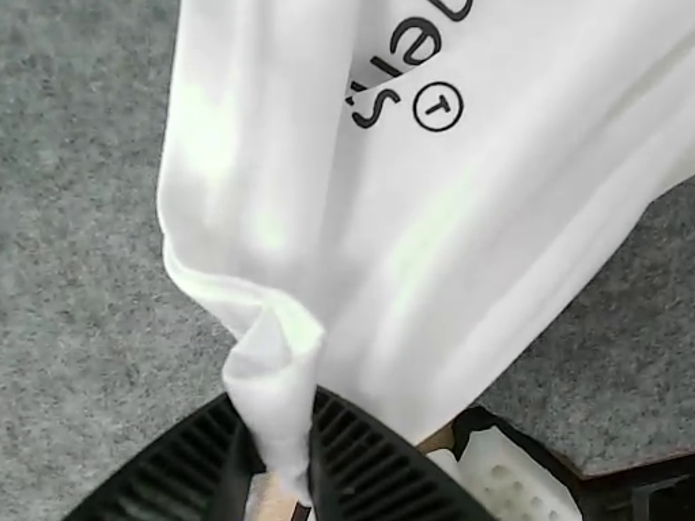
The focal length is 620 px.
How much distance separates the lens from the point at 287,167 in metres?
0.151

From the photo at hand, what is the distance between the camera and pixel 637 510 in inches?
10.12

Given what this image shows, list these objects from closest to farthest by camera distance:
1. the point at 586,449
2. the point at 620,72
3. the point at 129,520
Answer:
the point at 129,520
the point at 620,72
the point at 586,449

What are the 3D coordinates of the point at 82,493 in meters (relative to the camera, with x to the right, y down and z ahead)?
(-0.100, 0.088, 0.228)

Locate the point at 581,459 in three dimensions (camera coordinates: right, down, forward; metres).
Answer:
(0.091, 0.078, 0.246)

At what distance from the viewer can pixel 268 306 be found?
13.2cm

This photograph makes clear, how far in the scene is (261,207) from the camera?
153mm

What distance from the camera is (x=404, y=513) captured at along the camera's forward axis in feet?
0.291

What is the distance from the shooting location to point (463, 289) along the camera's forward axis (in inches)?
6.61

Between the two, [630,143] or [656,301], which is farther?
[656,301]

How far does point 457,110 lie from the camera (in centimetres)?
15.5

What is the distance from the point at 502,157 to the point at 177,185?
3.14 inches

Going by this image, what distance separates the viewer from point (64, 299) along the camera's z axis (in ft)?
0.622

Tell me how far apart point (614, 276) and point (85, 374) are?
0.177m

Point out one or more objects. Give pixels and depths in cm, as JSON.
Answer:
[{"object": "white shirt", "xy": [444, 197], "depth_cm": 15.9}]

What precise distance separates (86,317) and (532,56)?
0.149 m

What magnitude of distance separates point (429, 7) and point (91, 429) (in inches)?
6.86

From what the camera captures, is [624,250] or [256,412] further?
[624,250]
